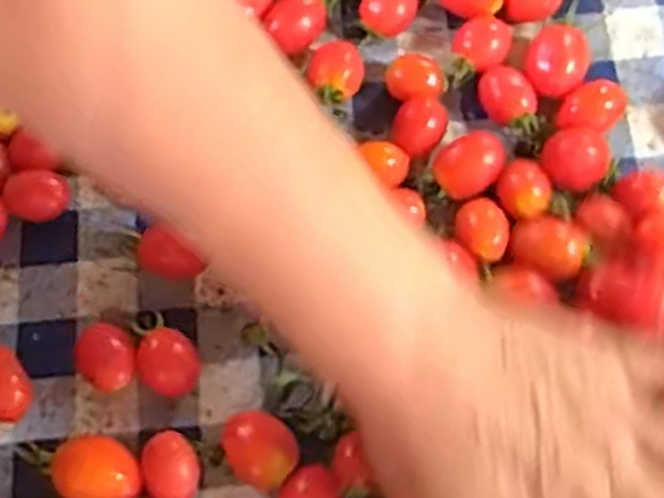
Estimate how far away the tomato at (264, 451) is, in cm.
36.8
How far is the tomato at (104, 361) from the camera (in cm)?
38.4
